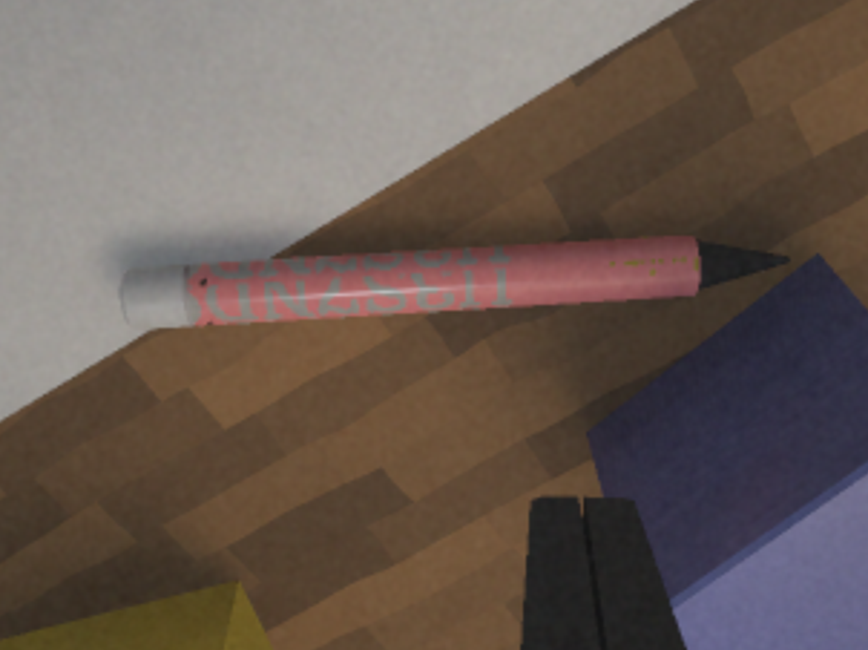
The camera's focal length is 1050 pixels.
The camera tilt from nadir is 27 deg.
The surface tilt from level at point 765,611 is 0 deg.
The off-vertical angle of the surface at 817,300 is 0 deg.
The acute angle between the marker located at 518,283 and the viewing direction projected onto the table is 88 deg.
